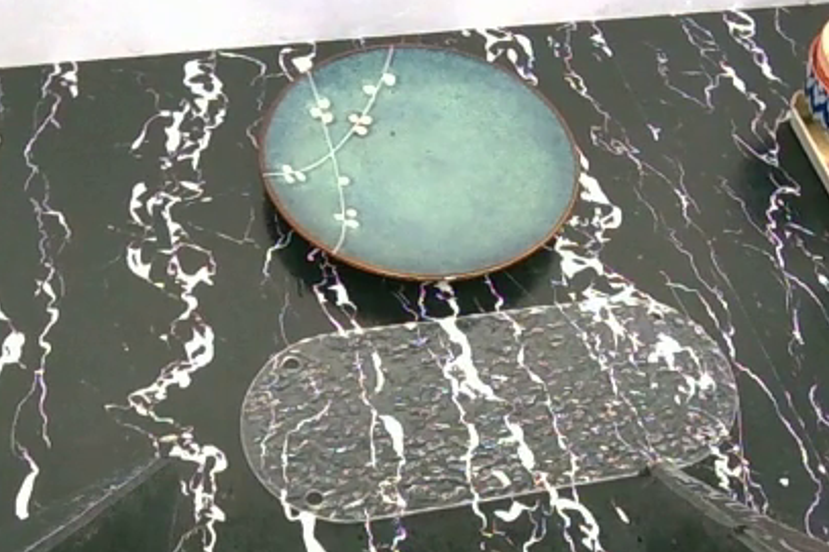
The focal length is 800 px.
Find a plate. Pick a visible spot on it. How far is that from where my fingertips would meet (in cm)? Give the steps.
Where the fingertips would meet: pixel (402, 481), depth ≈ 14.9 cm
Plate: pixel (412, 157), depth ≈ 54.8 cm
Ahead = object depth − fingertip depth = 54.8 − 14.9 = 39.9 cm
Right of the fingertips ≈ 0.2 cm
Down from the fingertips ≈ -17.1 cm
Distance = √(ahead² + right² + down²) = √(39.9² + 0.2² + (-17.1)²) = 43.4 cm
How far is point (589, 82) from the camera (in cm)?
61.7
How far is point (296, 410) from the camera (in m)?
0.452
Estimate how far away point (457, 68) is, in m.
0.578
